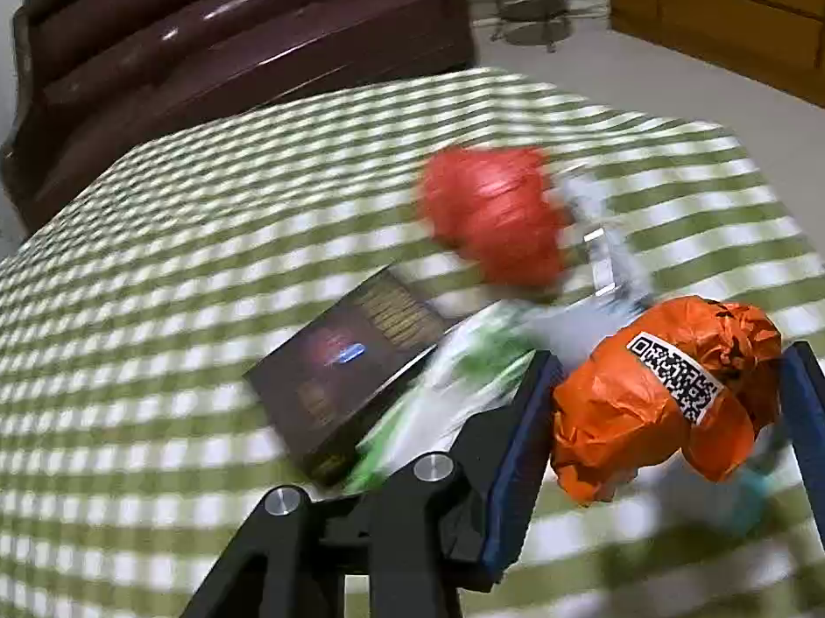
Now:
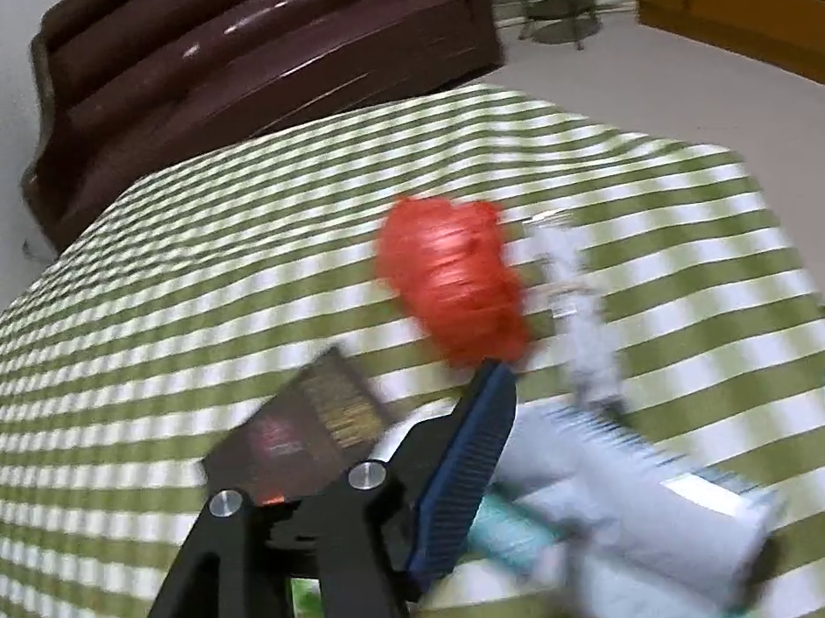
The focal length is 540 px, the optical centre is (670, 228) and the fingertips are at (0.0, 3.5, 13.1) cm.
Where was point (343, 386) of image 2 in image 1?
[400, 298]
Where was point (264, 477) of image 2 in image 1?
[320, 381]
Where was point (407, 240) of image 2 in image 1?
[454, 180]
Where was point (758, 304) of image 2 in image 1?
[758, 241]
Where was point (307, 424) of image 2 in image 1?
[365, 332]
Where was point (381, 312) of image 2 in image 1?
[418, 249]
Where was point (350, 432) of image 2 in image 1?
[408, 336]
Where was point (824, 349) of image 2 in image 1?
[816, 276]
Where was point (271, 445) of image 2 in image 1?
[326, 354]
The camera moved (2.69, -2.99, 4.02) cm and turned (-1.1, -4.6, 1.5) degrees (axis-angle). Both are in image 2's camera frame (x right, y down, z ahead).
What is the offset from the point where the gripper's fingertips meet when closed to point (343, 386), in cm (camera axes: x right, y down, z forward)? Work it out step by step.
In image 1: (400, 298)
Lens distortion: too large to triangulate
Depth ~ 16.2 cm
Right of the camera ~ -11.8 cm
Down from the camera ~ 5.7 cm
From the fingertips = (right, down, depth) - fingertips = (-11.8, 5.7, 16.2) - (0.0, 3.5, 13.1) = (-11.8, 2.2, 3.1) cm
If I closed now, would that point be between the fingertips? no
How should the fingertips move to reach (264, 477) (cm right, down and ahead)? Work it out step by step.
In image 1: (320, 381)
Lens distortion: too large to triangulate
Depth ~ 13.1 cm
Right of the camera ~ -14.0 cm
Down from the camera ~ 8.6 cm
From the fingertips = (right, down, depth) - fingertips = (-14.0, 8.6, 13.1) - (0.0, 3.5, 13.1) = (-14.0, 5.1, 0.0) cm
If I closed now, would that point be between the fingertips? no
